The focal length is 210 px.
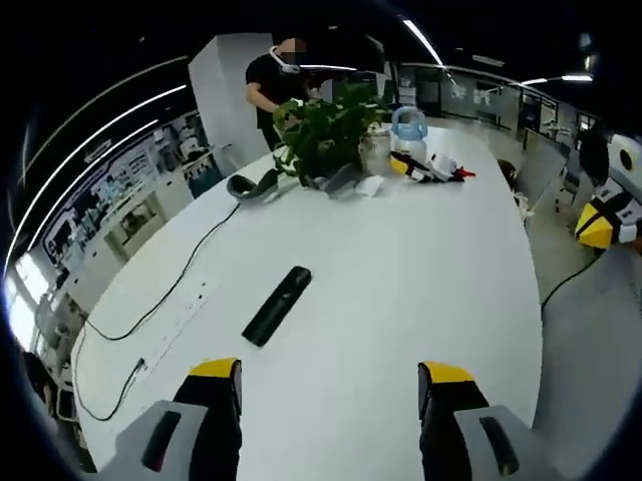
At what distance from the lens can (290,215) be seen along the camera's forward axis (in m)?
0.51

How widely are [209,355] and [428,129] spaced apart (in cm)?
146.5

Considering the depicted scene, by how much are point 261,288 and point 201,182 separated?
7.718ft

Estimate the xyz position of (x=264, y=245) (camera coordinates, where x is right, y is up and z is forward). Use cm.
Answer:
(-14.5, 2.3, 44.6)

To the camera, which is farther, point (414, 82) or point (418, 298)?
point (414, 82)

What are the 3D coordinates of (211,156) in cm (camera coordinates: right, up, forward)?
(-145.6, 120.1, 207.2)

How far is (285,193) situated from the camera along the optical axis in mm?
613

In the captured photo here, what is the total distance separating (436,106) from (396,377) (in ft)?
19.35

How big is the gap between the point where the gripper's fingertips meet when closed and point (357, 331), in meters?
0.16

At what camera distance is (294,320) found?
300 mm

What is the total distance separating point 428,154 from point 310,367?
0.82 m

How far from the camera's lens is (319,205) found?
20.58 inches

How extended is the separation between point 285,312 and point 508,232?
475 millimetres

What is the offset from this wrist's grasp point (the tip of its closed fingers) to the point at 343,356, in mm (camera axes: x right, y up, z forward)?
(19, -78, 123)

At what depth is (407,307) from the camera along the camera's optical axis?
28.1cm

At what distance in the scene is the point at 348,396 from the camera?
0.21 metres

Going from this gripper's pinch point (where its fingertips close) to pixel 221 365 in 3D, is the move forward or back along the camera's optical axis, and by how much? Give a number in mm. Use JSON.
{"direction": "back", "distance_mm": 39}

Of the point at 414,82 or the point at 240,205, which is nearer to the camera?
the point at 240,205

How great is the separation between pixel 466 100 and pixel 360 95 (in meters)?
5.78

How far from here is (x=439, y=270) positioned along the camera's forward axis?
316 mm

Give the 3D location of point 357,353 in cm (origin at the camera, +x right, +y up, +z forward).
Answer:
(3.4, -12.4, 24.7)

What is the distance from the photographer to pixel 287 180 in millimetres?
691

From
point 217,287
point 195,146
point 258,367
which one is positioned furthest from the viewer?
point 195,146

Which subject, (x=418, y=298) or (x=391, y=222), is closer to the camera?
(x=418, y=298)

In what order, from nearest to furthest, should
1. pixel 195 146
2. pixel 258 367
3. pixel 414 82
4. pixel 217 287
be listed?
pixel 258 367, pixel 217 287, pixel 195 146, pixel 414 82

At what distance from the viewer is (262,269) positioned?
1.283 feet

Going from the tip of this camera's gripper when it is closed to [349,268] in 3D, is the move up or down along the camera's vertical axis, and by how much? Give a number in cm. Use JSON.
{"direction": "up", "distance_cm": 2.9}
